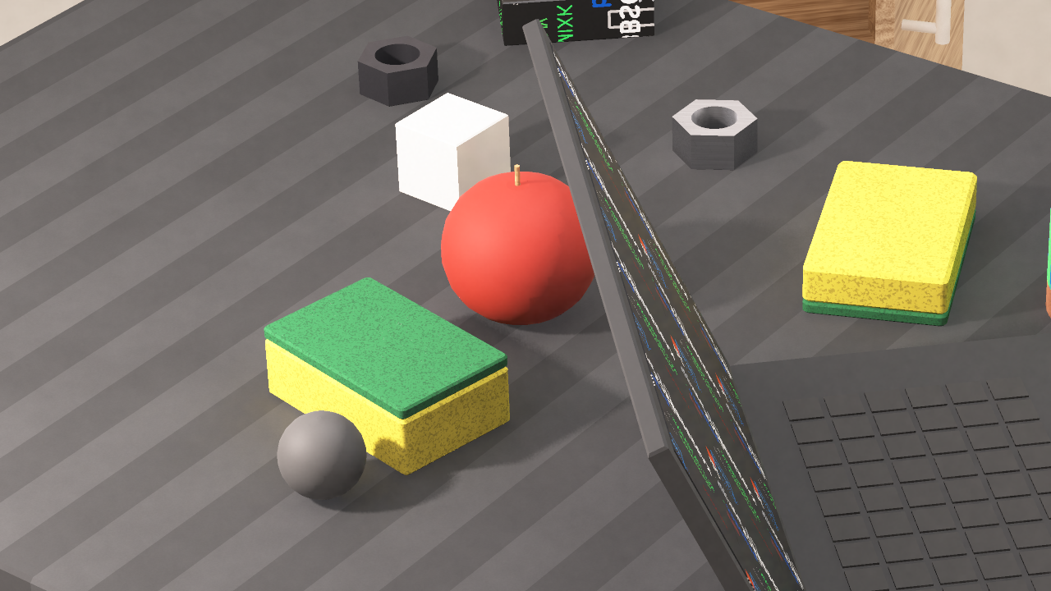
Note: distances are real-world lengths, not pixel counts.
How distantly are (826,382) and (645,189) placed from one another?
0.219m

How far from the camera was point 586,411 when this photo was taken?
1.590 m

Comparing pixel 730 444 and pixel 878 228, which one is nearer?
pixel 730 444

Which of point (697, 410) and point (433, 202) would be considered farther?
point (433, 202)

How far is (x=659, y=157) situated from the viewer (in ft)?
5.878

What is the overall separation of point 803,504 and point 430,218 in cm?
32.6

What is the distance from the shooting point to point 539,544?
1.501m

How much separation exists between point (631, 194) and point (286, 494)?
0.674ft

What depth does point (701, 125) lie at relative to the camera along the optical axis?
1.798 meters

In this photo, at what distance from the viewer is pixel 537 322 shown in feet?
5.384

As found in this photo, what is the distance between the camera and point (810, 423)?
1552mm

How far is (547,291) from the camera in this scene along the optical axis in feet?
5.315

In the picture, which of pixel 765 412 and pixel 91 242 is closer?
pixel 765 412

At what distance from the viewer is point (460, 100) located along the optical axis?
1.766m

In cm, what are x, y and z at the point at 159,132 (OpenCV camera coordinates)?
(-19.5, -8.7, 183.2)

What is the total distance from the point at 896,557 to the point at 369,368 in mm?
260

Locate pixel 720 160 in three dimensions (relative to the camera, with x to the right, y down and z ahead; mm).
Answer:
(101, -70, 1775)
